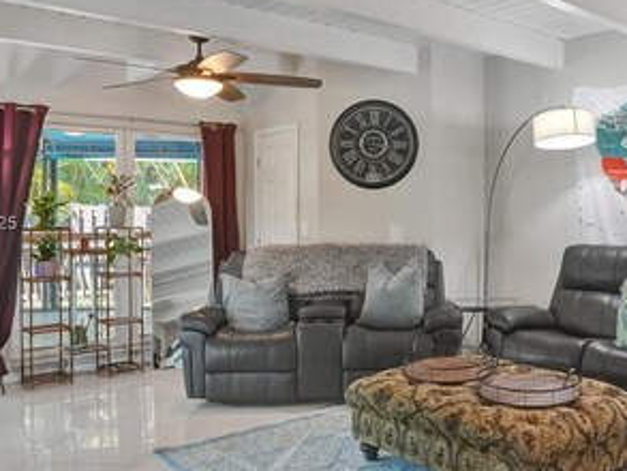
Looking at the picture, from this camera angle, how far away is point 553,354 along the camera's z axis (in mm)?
4003

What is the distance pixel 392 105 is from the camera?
221 inches

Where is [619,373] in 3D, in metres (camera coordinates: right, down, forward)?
(1.73, 0.78, 3.59)

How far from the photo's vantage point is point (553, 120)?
4232mm

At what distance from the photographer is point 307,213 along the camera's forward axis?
6125 mm

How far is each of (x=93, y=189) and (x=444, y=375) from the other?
405 cm

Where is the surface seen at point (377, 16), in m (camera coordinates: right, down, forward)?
(0.40, -1.33, 4.03)

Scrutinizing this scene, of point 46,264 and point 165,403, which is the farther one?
point 46,264

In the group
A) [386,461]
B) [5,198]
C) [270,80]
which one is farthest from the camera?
[5,198]

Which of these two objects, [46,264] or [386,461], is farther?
[46,264]

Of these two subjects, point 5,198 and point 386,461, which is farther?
point 5,198

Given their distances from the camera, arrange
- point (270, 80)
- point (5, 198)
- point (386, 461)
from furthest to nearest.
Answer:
point (5, 198)
point (270, 80)
point (386, 461)

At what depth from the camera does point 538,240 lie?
17.2 ft

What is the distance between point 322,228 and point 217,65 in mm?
2001

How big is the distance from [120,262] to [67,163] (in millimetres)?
946

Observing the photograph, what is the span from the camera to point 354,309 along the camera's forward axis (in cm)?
508

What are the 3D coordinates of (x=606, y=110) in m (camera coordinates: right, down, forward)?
(2.17, -0.93, 4.69)

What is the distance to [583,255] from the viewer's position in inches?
179

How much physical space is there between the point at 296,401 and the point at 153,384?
4.56ft

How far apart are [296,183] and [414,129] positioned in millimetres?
1262

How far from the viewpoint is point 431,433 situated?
2.93m

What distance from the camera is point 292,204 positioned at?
6.27m

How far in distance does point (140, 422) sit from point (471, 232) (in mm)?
2969
